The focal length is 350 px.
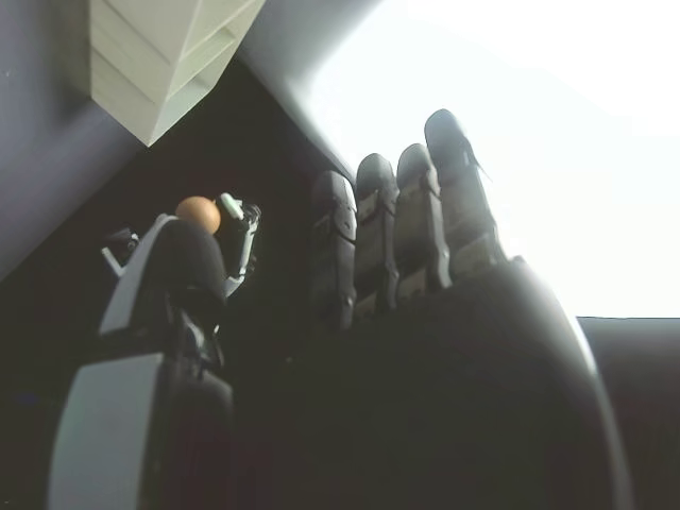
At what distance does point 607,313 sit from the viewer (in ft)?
2.22

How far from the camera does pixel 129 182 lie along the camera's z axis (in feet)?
2.68
